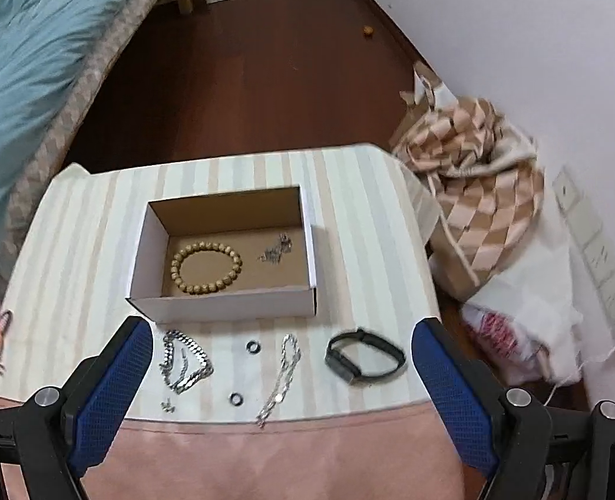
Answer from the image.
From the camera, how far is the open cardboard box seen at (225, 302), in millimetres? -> 330 millimeters
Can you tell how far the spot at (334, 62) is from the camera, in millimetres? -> 1407 millimeters
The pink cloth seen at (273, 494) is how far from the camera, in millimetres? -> 283 millimeters
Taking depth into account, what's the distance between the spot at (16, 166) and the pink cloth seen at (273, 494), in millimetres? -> 641 millimeters
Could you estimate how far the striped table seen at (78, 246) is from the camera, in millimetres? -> 434 millimeters
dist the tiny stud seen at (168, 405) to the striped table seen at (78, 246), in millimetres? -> 262 millimeters
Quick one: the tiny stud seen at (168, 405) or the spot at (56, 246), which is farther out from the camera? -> The spot at (56, 246)
